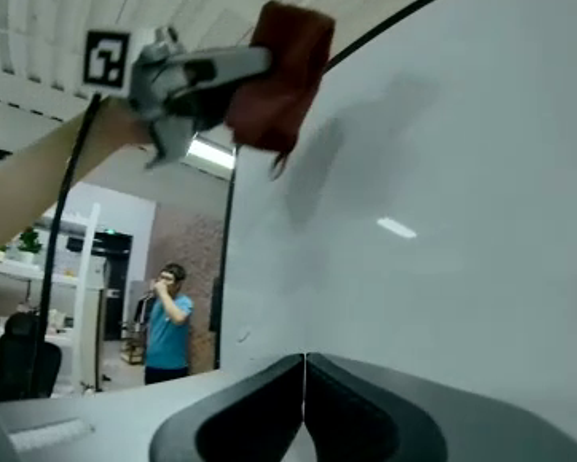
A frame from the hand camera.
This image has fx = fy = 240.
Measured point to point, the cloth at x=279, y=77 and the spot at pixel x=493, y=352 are 0.29 m apart.
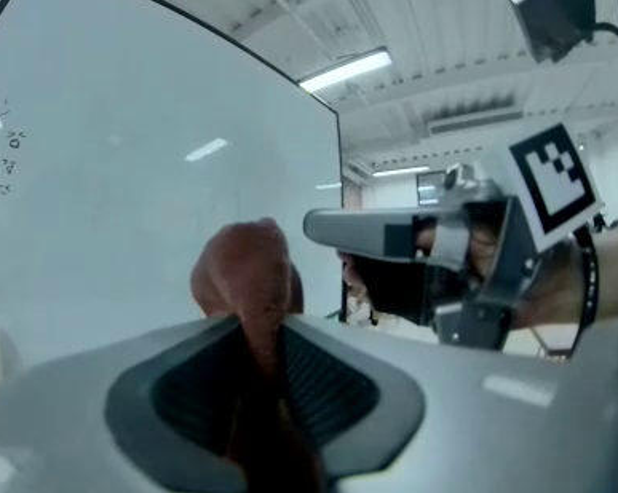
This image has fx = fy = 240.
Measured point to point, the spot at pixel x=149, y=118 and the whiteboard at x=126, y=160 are 0.10 m apart.
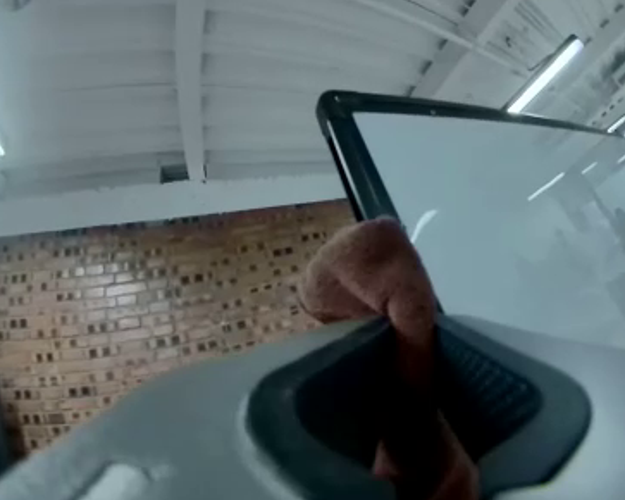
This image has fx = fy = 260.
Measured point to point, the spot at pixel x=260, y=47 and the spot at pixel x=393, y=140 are 1.32 m apart.
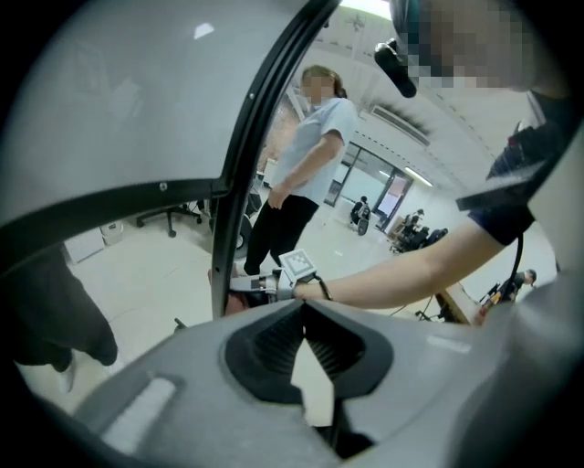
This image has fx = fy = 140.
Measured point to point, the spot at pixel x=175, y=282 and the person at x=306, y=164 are 1.04 m apart.
